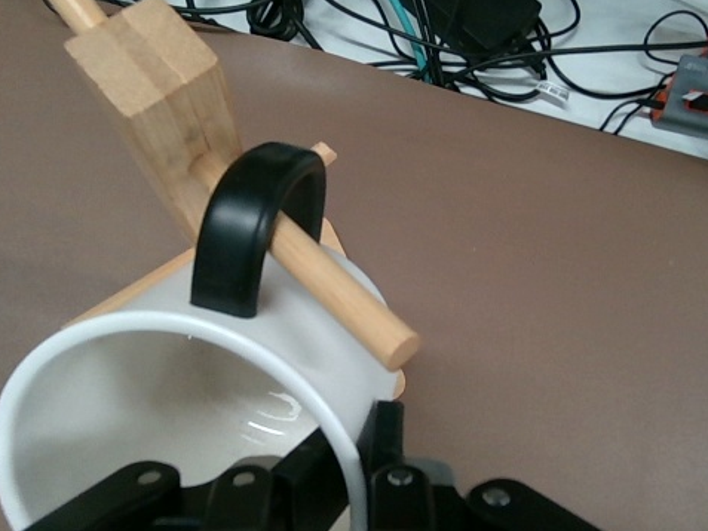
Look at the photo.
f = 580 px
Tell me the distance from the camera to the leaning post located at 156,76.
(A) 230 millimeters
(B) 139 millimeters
B
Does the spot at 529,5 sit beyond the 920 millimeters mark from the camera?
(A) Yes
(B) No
B
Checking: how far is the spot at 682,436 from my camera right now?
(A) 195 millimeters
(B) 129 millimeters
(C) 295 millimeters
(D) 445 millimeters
D
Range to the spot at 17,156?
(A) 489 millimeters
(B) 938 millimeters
A
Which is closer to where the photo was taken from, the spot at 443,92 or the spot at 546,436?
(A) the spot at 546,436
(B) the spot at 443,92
A
